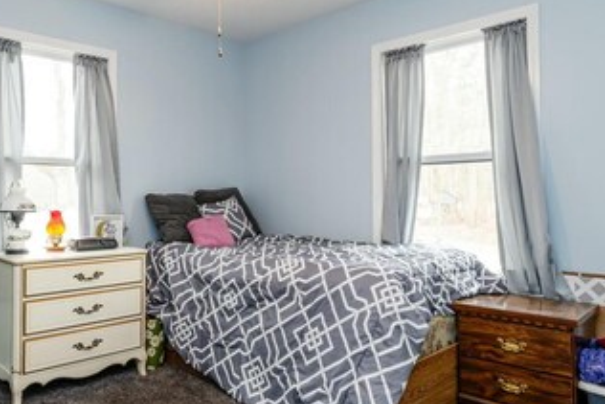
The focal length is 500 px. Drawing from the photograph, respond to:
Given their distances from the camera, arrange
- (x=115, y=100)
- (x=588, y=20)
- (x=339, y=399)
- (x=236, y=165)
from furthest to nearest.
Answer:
1. (x=236, y=165)
2. (x=115, y=100)
3. (x=588, y=20)
4. (x=339, y=399)

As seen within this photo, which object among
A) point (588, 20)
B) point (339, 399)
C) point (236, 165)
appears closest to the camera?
point (339, 399)

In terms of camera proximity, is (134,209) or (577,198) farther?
(134,209)

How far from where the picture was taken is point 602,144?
2.78m

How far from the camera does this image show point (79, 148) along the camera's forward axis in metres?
3.13

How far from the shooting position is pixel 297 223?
4.01m

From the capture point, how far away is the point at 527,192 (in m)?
2.88

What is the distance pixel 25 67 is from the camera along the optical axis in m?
2.94

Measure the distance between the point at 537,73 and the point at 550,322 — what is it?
4.37ft

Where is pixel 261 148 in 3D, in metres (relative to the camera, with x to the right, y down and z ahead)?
(-0.38, -0.46, 4.22)

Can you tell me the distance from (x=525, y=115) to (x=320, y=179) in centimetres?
144

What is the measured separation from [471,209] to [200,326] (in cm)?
177

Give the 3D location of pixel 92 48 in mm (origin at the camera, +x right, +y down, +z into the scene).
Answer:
(-1434, -1044, 3189)

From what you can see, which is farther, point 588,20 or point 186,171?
point 186,171

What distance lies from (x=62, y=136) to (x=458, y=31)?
2.57 meters

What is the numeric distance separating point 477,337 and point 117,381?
1913 mm

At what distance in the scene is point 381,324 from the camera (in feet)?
7.24

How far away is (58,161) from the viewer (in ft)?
10.0

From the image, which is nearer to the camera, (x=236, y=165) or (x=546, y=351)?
(x=546, y=351)

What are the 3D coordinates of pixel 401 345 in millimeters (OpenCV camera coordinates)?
(376, 583, 2193)

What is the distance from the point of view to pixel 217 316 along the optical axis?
9.09 feet

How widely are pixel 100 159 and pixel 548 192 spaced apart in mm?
2650

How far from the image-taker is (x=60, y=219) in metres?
2.82
